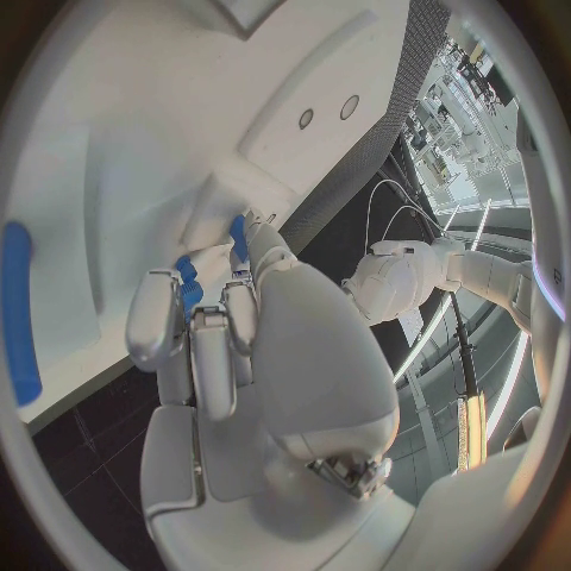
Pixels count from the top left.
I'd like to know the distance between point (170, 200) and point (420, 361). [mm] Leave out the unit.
3813
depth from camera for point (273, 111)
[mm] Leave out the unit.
68
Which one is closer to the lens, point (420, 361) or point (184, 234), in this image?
point (184, 234)
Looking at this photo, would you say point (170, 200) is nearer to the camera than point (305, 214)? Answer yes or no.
Yes.
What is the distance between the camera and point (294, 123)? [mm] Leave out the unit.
82
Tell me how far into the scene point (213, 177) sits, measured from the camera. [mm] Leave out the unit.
84
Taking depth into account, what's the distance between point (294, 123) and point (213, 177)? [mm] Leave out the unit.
58
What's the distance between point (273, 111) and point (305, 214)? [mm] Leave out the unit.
249
